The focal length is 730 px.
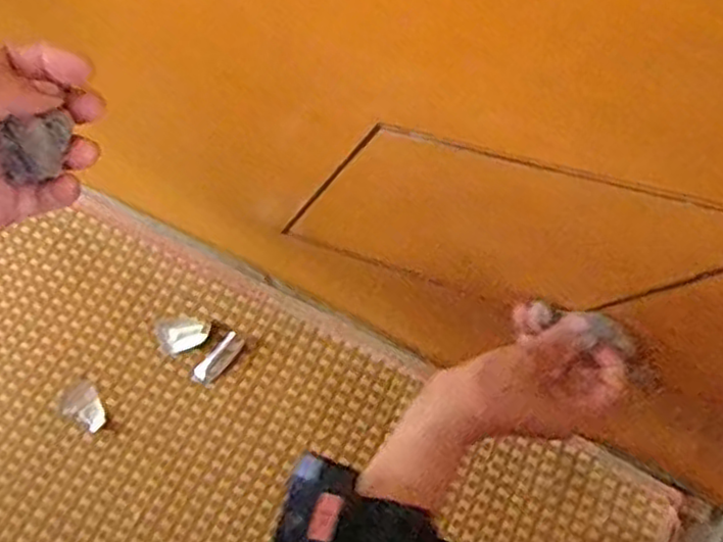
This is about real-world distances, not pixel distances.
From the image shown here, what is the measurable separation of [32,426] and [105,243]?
7.29 inches

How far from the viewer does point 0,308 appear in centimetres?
71.8

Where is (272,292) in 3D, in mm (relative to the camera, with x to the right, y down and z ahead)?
(-87, 21, 718)

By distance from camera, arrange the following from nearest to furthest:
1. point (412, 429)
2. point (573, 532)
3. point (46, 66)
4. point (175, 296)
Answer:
point (46, 66), point (412, 429), point (573, 532), point (175, 296)

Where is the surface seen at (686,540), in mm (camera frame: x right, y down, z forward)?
(287, 238, 634)

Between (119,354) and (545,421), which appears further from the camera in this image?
(119,354)

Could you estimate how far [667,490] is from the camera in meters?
0.637

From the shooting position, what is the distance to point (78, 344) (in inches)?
27.70

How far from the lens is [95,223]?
2.436 feet

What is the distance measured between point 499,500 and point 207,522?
26.2 cm

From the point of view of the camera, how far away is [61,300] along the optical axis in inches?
28.33

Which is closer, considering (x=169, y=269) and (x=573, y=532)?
(x=573, y=532)

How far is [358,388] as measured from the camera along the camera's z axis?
694 millimetres

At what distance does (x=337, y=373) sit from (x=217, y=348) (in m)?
0.117

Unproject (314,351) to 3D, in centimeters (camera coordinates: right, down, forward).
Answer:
(-4.5, 7.8, 70.4)

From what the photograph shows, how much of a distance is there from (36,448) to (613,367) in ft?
1.654

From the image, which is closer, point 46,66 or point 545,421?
point 46,66

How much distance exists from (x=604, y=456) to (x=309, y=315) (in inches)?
12.01

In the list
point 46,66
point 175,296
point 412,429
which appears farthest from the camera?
point 175,296

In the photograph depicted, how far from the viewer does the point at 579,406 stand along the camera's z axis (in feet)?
1.555

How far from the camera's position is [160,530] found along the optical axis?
0.642 meters

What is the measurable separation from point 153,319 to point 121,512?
0.178 m

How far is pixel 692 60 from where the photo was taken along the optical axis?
273 mm
